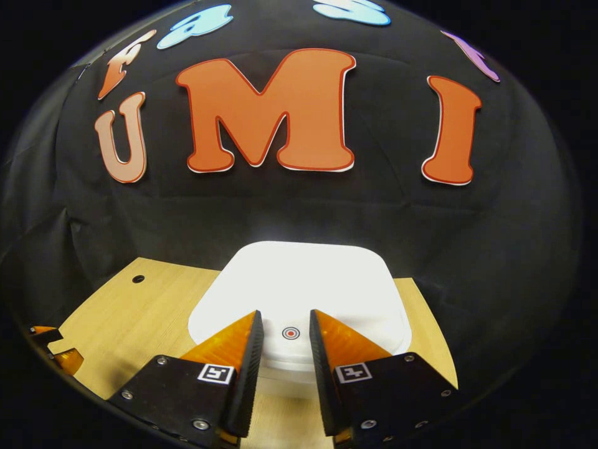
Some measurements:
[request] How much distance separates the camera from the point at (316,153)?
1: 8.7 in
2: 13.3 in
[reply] 2
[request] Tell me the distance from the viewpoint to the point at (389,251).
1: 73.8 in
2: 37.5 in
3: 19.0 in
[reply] 3
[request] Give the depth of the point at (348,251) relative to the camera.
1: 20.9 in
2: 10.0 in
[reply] 2
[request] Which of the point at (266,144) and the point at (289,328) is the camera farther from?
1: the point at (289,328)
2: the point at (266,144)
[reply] 2
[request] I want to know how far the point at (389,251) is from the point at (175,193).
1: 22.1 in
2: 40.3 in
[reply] 1
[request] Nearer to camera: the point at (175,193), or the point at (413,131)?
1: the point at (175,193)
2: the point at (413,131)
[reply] 2
